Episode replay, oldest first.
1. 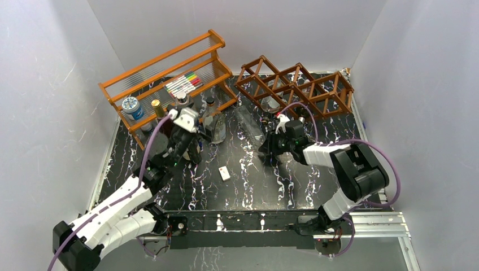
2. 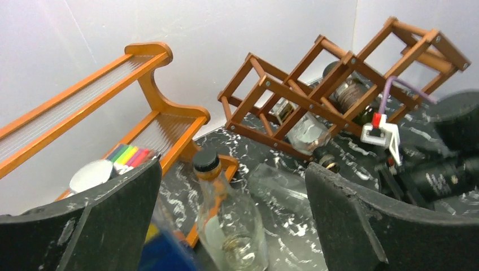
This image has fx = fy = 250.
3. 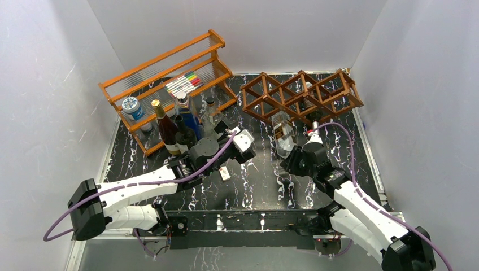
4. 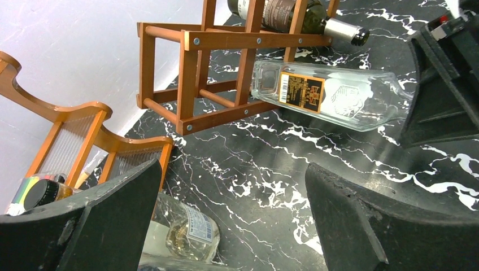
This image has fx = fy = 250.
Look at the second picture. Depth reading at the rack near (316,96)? 457 mm
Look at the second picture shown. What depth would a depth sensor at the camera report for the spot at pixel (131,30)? 529 mm
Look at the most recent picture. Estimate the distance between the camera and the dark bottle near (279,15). 452 mm
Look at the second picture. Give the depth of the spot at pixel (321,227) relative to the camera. 121 mm
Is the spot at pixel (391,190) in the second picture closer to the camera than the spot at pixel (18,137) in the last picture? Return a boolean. true
